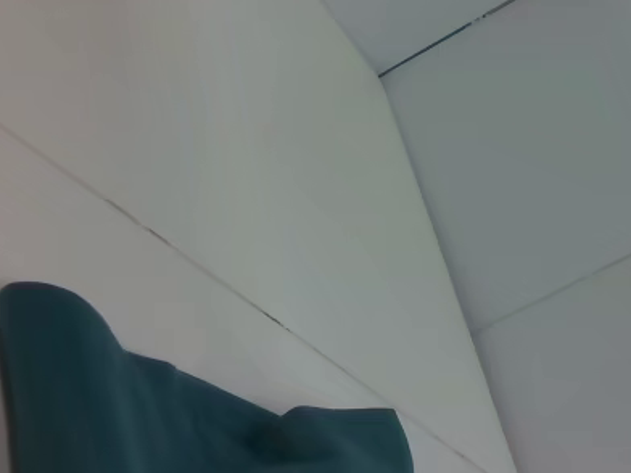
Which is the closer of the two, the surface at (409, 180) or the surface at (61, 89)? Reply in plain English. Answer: The surface at (61, 89) is the nearer one.
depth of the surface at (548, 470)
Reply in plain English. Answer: 935 mm.
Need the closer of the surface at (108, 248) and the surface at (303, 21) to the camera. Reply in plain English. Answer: The nearer one is the surface at (108, 248).
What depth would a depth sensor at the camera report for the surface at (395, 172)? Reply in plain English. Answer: Looks like 1064 mm.
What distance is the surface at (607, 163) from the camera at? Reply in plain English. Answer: Roughly 1034 mm from the viewpoint.
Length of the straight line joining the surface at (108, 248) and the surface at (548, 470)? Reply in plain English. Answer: Around 626 mm.
